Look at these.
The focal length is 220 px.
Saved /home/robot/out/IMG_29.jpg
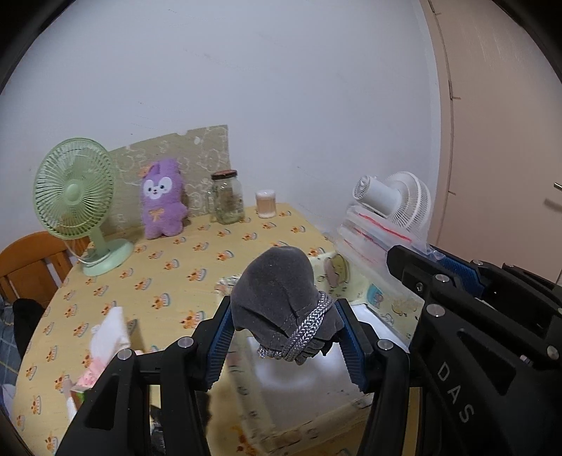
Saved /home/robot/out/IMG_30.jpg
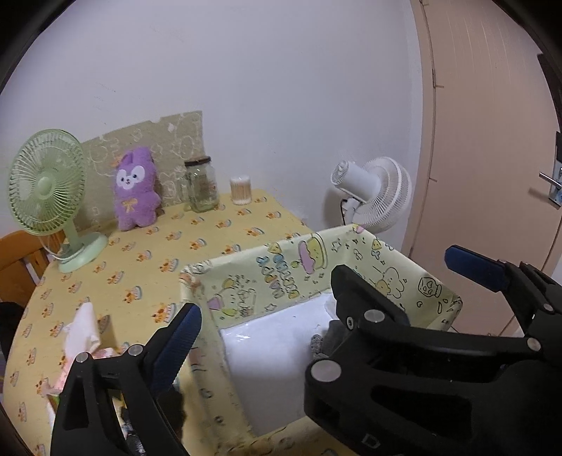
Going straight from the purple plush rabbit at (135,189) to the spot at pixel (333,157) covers 68.6 cm.
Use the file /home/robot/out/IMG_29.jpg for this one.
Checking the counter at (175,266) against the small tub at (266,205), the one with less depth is the counter.
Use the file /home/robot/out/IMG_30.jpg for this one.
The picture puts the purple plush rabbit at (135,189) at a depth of 44.6 cm.
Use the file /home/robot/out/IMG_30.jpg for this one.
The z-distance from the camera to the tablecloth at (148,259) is 36.0 cm.
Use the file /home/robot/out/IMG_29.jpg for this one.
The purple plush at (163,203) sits 50.7 cm from the camera.
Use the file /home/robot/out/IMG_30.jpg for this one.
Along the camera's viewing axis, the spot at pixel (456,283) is 86.3 cm out.
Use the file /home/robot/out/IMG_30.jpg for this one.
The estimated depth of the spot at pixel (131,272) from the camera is 32.5 cm.
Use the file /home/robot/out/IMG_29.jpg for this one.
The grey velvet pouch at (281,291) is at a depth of 9.1 cm.
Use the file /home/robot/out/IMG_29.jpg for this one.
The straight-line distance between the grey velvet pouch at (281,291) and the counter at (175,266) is 38.5 cm.
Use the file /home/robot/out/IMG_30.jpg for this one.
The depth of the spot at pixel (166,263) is 34.9 cm.
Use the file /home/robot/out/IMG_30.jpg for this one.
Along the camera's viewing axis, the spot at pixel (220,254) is 36.8 cm out.
